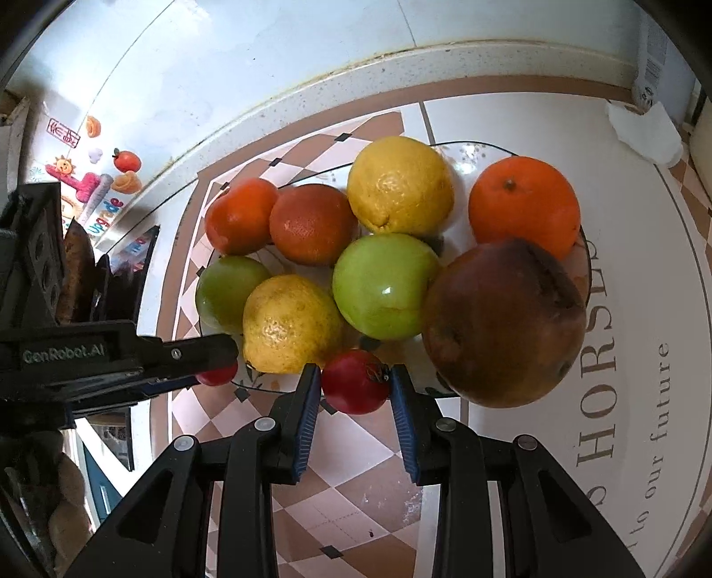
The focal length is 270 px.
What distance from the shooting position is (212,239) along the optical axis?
180 millimetres

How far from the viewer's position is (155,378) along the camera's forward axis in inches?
3.87

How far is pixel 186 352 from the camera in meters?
0.12

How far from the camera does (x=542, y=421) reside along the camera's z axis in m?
0.12

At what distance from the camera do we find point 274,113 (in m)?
0.27

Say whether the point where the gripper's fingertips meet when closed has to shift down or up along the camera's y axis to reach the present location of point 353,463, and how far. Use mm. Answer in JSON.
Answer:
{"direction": "down", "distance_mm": 68}

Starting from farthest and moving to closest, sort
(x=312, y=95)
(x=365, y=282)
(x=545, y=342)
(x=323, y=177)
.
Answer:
(x=312, y=95)
(x=323, y=177)
(x=365, y=282)
(x=545, y=342)

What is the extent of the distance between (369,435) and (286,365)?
72mm

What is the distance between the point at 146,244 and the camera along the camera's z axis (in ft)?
1.21

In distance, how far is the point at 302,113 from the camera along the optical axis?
0.27m

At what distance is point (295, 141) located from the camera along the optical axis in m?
0.27

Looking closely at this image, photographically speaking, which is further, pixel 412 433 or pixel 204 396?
pixel 204 396

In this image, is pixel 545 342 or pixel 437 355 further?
pixel 437 355

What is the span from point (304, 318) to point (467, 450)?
9.4 cm

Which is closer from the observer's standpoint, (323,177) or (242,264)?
(242,264)

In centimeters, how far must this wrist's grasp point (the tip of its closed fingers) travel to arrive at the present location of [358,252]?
6.0

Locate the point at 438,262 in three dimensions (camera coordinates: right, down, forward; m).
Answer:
(0.039, -0.018, 0.122)

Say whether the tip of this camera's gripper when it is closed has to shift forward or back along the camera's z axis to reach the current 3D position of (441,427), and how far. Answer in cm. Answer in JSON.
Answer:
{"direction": "back", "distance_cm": 5.5}

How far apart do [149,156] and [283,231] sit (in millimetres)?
372

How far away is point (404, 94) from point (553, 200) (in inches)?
8.86

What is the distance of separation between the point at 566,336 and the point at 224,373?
0.16m

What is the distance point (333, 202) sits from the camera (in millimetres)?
155

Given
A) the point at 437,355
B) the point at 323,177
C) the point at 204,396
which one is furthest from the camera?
the point at 204,396

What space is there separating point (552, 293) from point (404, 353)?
0.307 feet

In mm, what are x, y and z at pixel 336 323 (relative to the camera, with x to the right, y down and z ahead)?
(-9, 11, 140)

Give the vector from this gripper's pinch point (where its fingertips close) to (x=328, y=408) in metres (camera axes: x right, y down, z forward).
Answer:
(-0.019, 0.035, 0.045)

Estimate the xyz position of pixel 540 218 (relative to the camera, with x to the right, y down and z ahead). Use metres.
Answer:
(0.082, -0.037, 0.097)
